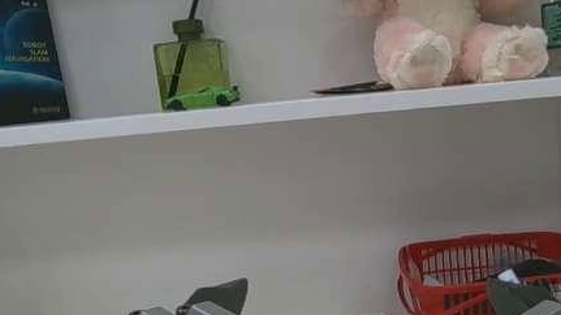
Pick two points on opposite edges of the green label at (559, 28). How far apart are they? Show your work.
True size ~ 5.1 cm
Edges: (559, 1), (559, 47)
Size in pixels = 47 - 1 = 46 px
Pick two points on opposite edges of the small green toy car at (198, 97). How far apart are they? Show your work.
True size ~ 8.1 cm
Edges: (165, 101), (240, 94)
Size in pixels = sqrt((240 - 165)**2 + (101 - 94)**2) = 75 px
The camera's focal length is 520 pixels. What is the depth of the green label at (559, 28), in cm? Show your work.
Distance from the camera = focal length * true size / size in pixels = 520 * 5.1 / 46 = 57.7 cm
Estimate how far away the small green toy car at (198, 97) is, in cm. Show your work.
Distance from the camera = focal length * true size / size in pixels = 520 * 8.1 / 75 = 56.2 cm
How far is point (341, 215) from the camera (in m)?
0.76
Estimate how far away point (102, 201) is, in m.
0.75
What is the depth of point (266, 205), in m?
0.75
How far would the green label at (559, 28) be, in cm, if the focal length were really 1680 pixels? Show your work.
Distance from the camera = focal length * true size / size in pixels = 1680 * 5.1 / 46 = 186.3 cm
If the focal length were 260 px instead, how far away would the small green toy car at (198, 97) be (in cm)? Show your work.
Distance from the camera = focal length * true size / size in pixels = 260 * 8.1 / 75 = 28.1 cm
